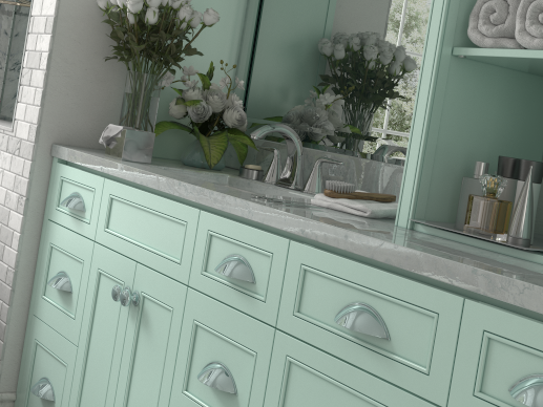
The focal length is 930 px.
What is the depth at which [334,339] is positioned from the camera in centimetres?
205

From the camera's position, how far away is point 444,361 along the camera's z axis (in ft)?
5.92

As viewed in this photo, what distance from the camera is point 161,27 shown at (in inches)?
125

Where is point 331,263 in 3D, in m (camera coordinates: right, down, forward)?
(0.13, 0.13, 2.08)

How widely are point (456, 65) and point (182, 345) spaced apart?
3.37 ft

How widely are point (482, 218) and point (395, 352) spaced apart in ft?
36.0

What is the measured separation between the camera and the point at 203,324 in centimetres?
247

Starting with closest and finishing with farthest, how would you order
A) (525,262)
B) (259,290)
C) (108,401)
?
(525,262)
(259,290)
(108,401)

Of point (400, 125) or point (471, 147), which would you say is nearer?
point (471, 147)

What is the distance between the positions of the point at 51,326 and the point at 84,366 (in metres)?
0.29

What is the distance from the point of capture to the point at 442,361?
5.93 ft

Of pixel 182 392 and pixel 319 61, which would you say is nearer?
pixel 182 392

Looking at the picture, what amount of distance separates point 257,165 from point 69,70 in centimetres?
79

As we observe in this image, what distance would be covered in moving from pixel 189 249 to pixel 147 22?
95 cm

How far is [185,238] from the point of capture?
2.57 m

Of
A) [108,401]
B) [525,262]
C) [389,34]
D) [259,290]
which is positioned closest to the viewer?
[525,262]

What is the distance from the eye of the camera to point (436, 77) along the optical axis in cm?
227

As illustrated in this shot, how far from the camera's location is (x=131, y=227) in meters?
2.84

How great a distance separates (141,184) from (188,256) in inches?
13.9

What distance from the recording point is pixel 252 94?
362cm

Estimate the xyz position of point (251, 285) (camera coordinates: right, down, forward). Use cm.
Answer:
(-5, 20, 232)

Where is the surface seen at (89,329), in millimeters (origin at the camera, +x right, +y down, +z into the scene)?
(-584, 406, 2993)

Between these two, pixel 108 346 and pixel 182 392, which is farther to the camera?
pixel 108 346
